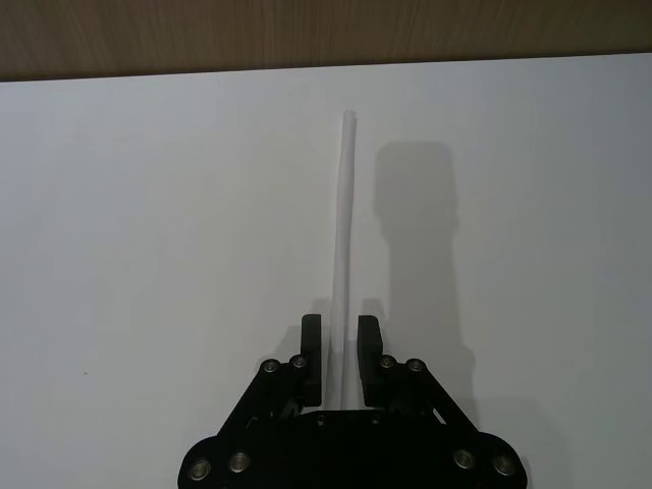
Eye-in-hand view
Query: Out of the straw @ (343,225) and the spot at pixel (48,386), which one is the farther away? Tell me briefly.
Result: The straw @ (343,225), I'd say.
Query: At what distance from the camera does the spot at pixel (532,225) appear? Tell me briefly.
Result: Approximately 22.8 cm.
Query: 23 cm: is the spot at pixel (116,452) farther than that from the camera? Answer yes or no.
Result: no
